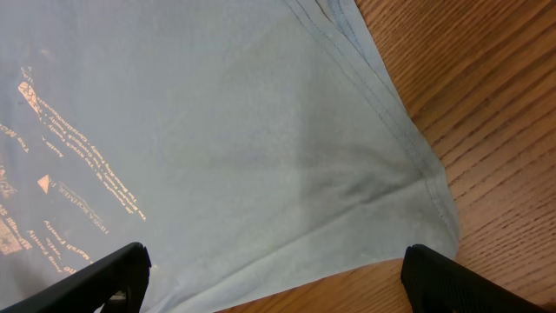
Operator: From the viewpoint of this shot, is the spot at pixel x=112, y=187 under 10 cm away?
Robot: nope
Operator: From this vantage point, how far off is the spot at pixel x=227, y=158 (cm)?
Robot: approx. 24.8 cm
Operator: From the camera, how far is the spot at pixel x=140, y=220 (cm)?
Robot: approx. 30.3 cm
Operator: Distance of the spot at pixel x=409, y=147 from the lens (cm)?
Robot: approx. 20.2 cm
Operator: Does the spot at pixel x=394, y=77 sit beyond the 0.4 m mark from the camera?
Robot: nope
